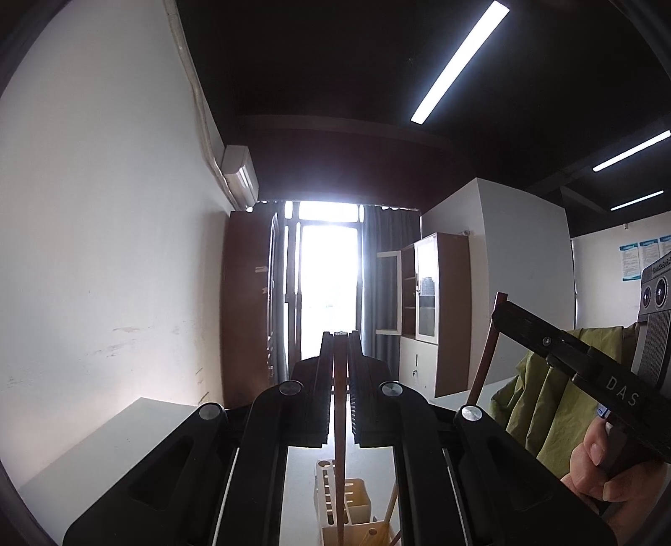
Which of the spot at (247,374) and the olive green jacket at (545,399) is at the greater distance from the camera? The spot at (247,374).
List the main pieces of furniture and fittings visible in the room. Cabinets, table, curtains, air conditioner, ceiling lights
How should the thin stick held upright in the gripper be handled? Grip it gently and keep it upright
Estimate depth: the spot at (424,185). ~10.2 ft.
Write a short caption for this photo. A black gripper holds a thin brown stick above a holder on a white table in a room with a bright window.
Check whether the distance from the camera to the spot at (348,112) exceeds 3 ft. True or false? True.
